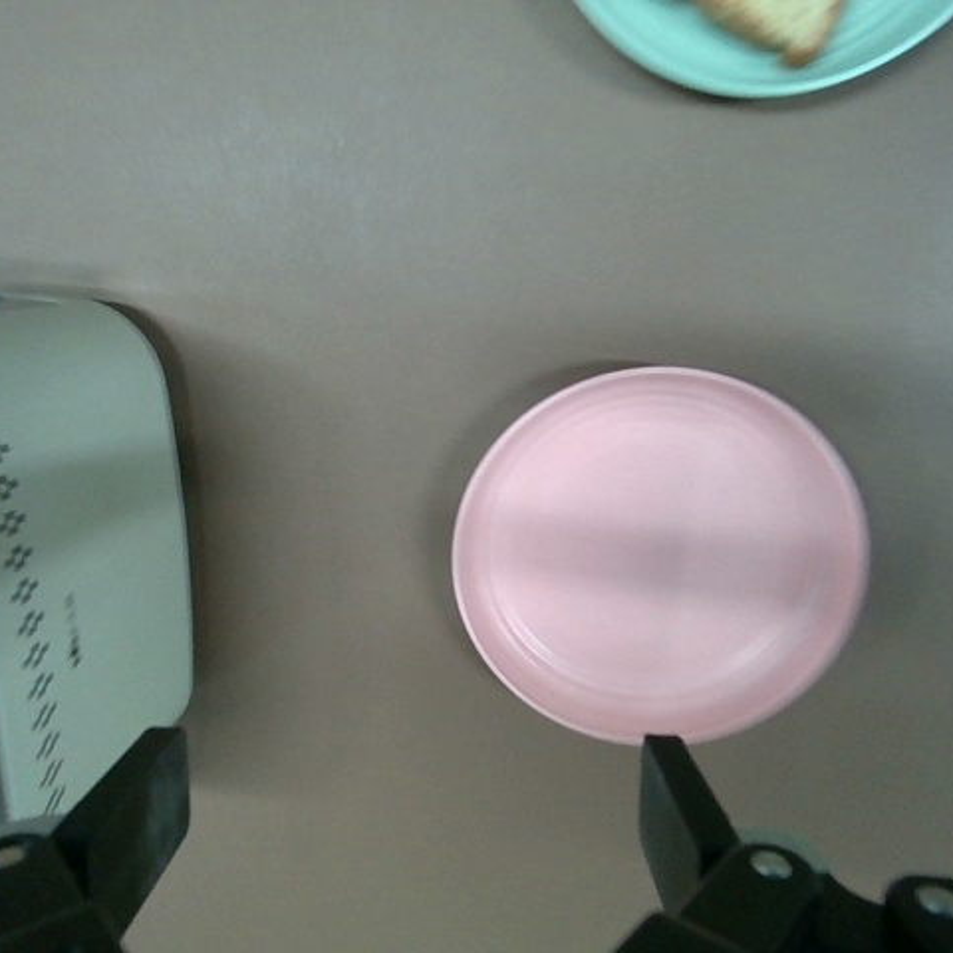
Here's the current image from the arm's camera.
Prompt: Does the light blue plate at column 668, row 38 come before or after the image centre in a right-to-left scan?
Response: before

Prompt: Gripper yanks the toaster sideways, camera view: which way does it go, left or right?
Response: right

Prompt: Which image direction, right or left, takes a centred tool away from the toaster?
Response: right

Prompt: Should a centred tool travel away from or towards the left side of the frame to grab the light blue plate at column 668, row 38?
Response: away from

